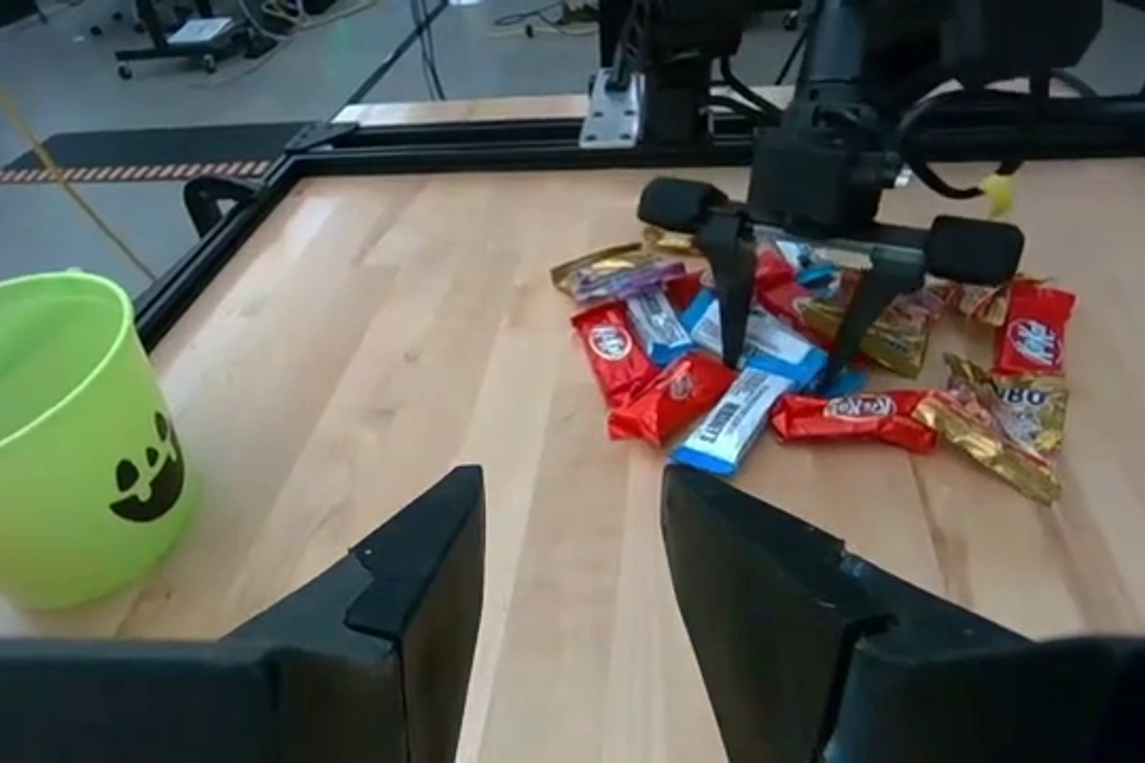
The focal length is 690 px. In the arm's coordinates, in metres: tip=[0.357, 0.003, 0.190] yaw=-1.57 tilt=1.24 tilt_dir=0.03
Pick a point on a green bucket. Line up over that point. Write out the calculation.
Green bucket: at (7, 456)
Going straight down, the gripper lands: below the image
Error right in the image ~ -0.217 m
Error up in the image ~ 0.117 m
Image right, in the arm's axes = (cos(yaw), sin(yaw)) = (cos(-1.57), sin(-1.57)) = (0.001, -1.000)
Image up, in the arm's axes = (-sin(yaw), cos(yaw)) = (1.000, 0.001)
Move = error right * image right + error up * image up = -0.217 * (0.001, -1.000) + 0.117 * (1.000, 0.001) = (0.117, 0.217) m
Goal = tip + move = (0.357, 0.003) + (0.117, 0.217) = (0.474, 0.220) m
Length of the move = sqrt(0.117**2 + 0.217**2) = 0.247 m
Lined up before moving (within 0.02 m)? 0.247 >= 0.02, so no
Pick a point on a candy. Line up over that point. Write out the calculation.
Candy: at (666, 405)
Going straight down, the gripper lands: below the image
Error right in the image ~ 0.057 m
Error up in the image ~ 0.208 m
Image right, in the arm's axes = (cos(yaw), sin(yaw)) = (cos(-1.57), sin(-1.57)) = (0.001, -1.000)
Image up, in the arm's axes = (-sin(yaw), cos(yaw)) = (1.000, 0.001)
Move = error right * image right + error up * image up = 0.057 * (0.001, -1.000) + 0.208 * (1.000, 0.001) = (0.208, -0.057) m
Goal = tip + move = (0.357, 0.003) + (0.208, -0.057) = (0.565, -0.054) m
Length of the move = sqrt(0.208**2 + (-0.057)**2) = 0.216 m
Lined up before moving (within 0.02 m)? 0.216 >= 0.02, so no
